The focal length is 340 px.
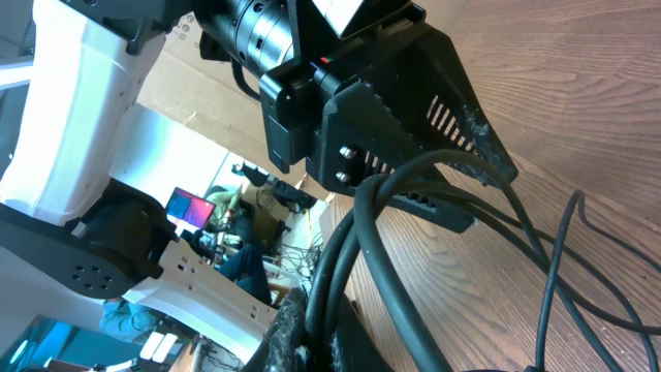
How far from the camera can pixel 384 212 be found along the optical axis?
685 millimetres

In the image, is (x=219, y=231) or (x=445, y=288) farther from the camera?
(x=219, y=231)

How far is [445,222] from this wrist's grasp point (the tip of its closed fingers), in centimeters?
8.4

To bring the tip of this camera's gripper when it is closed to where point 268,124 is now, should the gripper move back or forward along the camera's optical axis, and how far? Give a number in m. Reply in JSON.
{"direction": "forward", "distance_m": 0.065}

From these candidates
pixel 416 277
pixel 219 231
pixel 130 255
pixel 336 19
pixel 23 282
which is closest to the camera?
pixel 336 19

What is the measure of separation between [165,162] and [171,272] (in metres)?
3.824

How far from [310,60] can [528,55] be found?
1.716ft

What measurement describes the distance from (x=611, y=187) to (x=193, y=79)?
81.9cm

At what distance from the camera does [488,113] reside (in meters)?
0.550

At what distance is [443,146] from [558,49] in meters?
0.436

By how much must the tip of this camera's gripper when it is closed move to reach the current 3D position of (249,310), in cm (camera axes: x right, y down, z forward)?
(-9.0, 11.1, 29.1)

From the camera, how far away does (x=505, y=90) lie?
1.765 ft

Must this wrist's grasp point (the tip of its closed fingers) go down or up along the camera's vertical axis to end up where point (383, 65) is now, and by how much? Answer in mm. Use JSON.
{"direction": "up", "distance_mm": 89}

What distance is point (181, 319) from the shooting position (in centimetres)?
35.5

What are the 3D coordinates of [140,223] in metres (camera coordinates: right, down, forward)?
(-0.181, 0.038, 0.323)

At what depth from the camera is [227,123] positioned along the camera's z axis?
0.870 metres

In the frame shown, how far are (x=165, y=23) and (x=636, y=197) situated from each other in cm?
40.5

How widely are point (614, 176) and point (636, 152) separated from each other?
0.094 ft

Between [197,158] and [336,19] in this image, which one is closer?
[336,19]

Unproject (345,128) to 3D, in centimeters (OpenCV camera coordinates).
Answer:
(0.7, -2.3, 14.1)

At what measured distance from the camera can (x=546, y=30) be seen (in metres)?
0.518

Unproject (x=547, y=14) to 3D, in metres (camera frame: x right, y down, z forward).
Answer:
(0.353, -0.272, 0.533)

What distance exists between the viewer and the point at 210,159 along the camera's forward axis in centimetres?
378.1

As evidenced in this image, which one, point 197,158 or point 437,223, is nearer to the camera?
point 437,223

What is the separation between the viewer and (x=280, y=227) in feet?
11.832

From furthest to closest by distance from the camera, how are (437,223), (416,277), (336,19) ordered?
(416,277)
(437,223)
(336,19)

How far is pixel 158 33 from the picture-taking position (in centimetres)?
21.0
